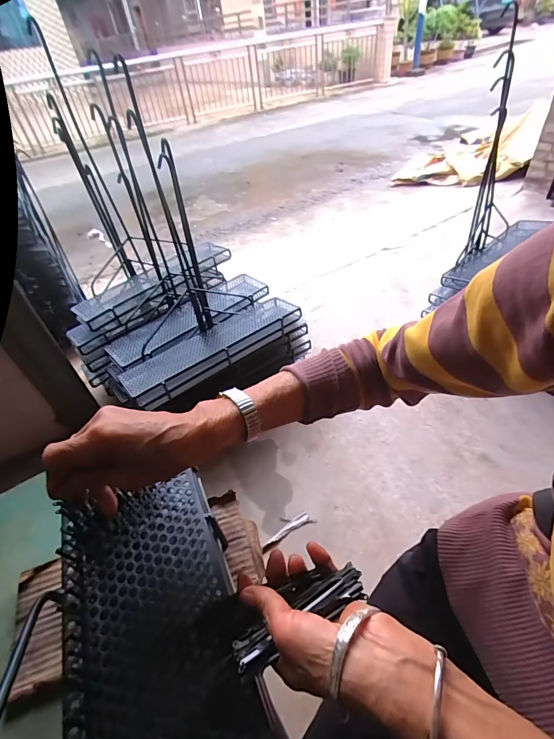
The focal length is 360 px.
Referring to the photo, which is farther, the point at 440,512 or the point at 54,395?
the point at 54,395

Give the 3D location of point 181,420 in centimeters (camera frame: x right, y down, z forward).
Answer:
(-8.2, 4.3, 30.6)

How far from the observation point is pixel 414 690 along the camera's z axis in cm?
20.4

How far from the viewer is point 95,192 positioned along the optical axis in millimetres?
1183

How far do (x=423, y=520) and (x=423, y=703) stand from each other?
2.970 feet

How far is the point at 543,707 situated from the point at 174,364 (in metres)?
1.019

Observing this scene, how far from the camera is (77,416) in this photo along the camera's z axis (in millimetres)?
1272

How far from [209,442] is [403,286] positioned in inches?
71.61

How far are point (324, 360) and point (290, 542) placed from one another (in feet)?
2.503

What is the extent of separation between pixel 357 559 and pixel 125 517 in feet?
2.503

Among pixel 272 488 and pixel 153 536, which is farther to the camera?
pixel 272 488

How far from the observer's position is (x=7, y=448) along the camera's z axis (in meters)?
1.128

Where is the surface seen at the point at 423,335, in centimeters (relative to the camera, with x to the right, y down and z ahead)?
(12.6, -2.9, 30.7)

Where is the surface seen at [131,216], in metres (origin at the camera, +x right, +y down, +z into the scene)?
(-0.500, -0.526, 1.222)

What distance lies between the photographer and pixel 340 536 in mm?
995

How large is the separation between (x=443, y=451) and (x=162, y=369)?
36.32 inches

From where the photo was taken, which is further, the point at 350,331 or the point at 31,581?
the point at 350,331

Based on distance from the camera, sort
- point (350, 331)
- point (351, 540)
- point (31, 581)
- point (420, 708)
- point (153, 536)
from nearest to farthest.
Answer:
point (420, 708)
point (153, 536)
point (31, 581)
point (351, 540)
point (350, 331)

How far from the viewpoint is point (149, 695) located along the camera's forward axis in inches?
10.65

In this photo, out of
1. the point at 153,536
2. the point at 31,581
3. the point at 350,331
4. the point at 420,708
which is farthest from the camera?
the point at 350,331

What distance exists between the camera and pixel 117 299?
1.263 meters

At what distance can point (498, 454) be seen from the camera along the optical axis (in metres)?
1.109

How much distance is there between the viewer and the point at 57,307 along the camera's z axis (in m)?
1.651
